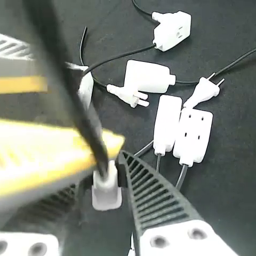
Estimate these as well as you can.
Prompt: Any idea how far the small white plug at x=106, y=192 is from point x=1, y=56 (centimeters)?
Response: 7.3

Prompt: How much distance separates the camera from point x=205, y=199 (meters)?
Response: 0.214

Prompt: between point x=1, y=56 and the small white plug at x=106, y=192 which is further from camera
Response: small white plug at x=106, y=192

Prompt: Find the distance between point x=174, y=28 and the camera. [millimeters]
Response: 297

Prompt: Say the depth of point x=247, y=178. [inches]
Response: 8.7

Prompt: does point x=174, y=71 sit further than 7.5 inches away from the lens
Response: Yes.

